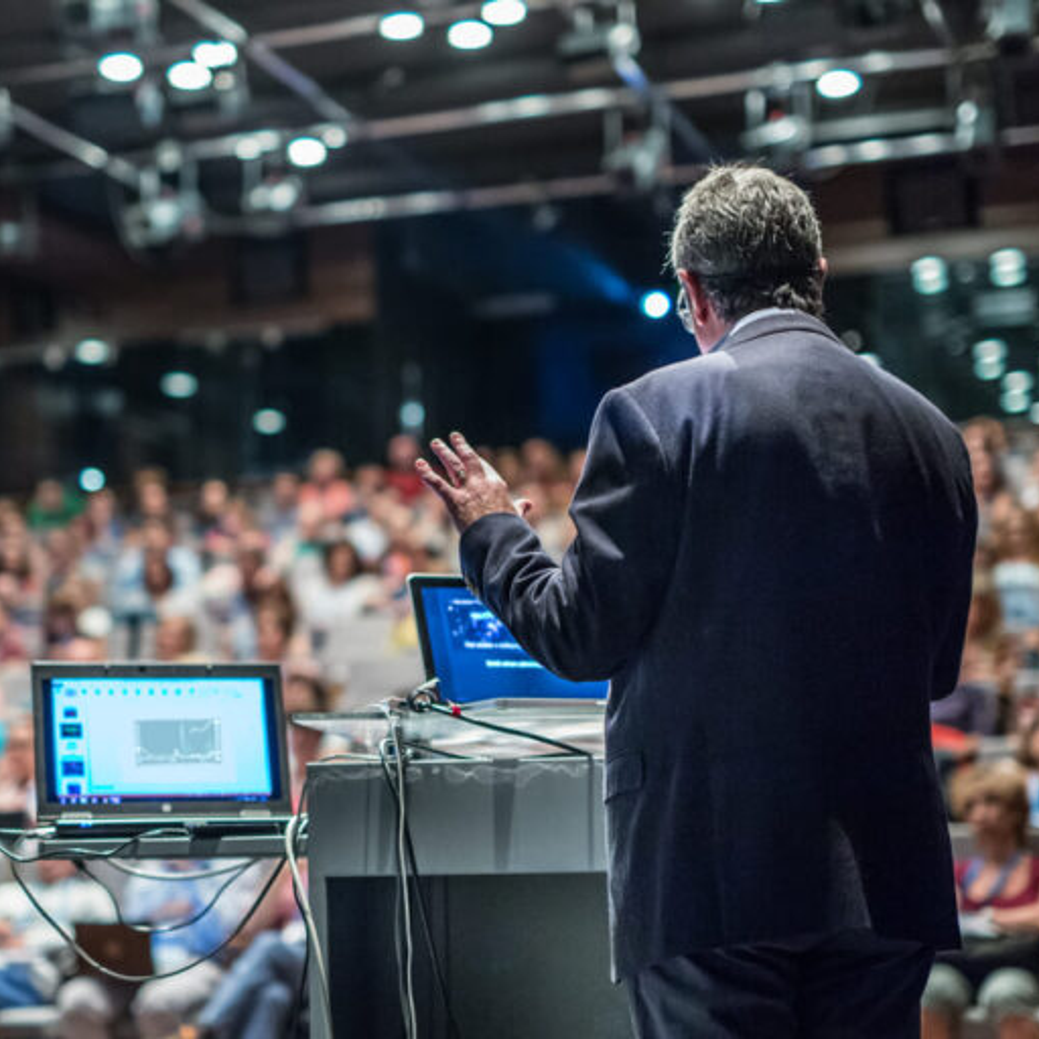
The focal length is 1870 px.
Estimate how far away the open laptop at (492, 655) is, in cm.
250.4
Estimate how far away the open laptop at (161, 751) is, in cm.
277.9
